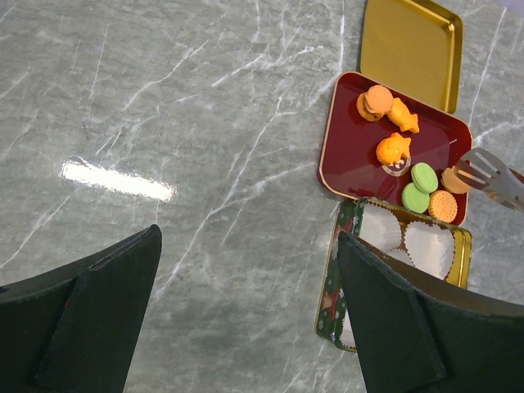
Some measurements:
Turning the picture 90 degrees clockwise into portrait, which half would hold the orange fish-shaped cookie at (394, 147), the bottom or top?
Answer: bottom
Moving the green round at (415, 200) the least distance sideways to touch a side border, which border, left or right, would it touch?
Answer: right
